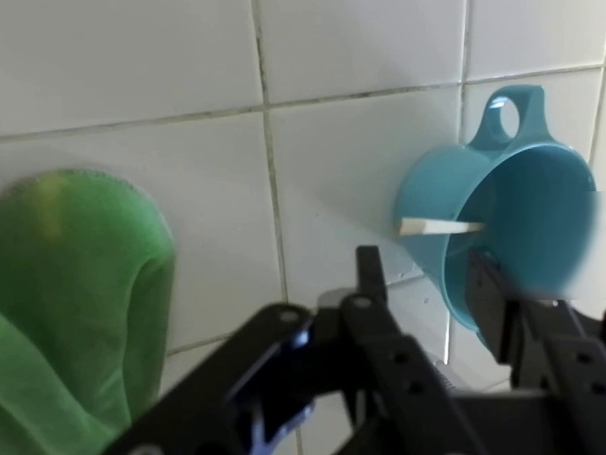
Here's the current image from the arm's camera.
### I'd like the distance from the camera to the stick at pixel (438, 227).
It's about 21.8 centimetres away.

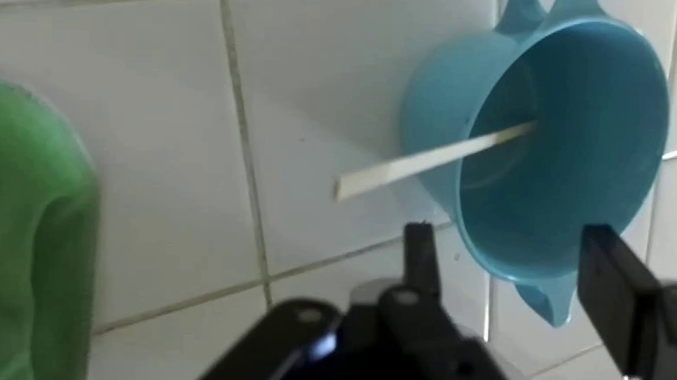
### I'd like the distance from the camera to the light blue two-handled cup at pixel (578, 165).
It's about 25.9 centimetres away.

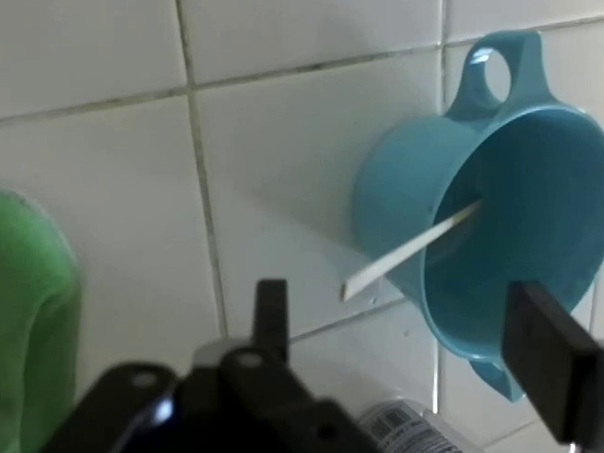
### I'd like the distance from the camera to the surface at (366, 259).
It's about 29.5 centimetres away.

